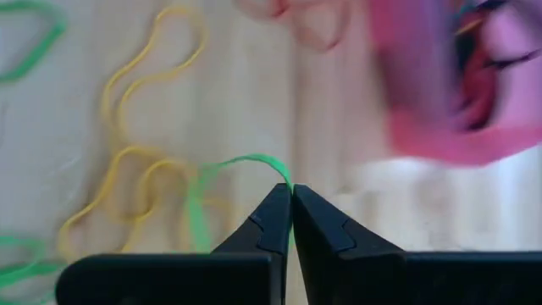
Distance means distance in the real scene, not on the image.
<question>Distance of the point at x=304, y=88 relative to the point at x=431, y=24? No need to be exact.</question>
<answer>10 cm</answer>
<question>Distance of the point at x=445, y=207 relative to the point at x=226, y=141? No need to be exact.</question>
<answer>24 cm</answer>
<question>Distance of the point at x=322, y=185 relative to the point at x=259, y=65? No need to be exact.</question>
<answer>11 cm</answer>
<question>Tell me the distance from the camera to the point at x=226, y=141. No need to be exact.</question>
<answer>19 cm</answer>
<question>What's the camera depth reading for the point at x=261, y=144? No need to be exact.</question>
<answer>20 cm</answer>
<question>Tell me the distance from the viewpoint to the point at x=304, y=88. No need to be exact.</question>
<answer>22 cm</answer>
